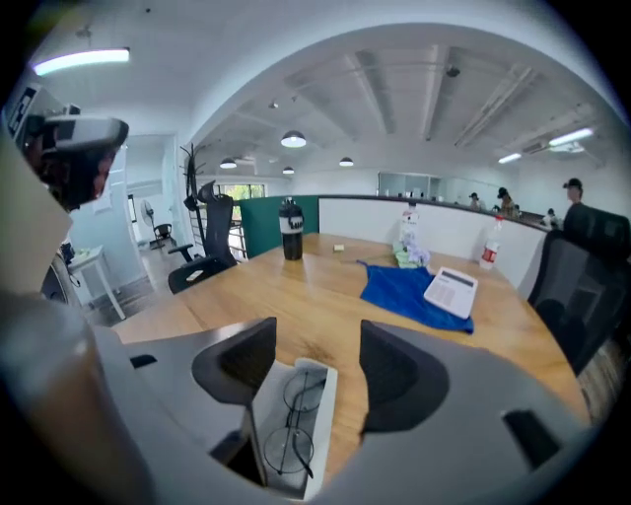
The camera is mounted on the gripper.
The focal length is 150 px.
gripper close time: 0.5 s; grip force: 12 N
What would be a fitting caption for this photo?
Robot gripper over eyeglasses on an office table

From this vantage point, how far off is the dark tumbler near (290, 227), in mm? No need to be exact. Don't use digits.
Four hundred eighty-eight millimetres

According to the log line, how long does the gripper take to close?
The gripper takes 0.5 s to close.

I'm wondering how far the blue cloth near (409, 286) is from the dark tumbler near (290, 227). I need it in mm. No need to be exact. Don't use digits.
Three hundred ninety-eight millimetres

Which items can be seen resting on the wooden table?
Eyeglasses in a case, black tumbler, blue cloth, calculator, bottles

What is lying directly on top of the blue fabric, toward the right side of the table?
A white calculator

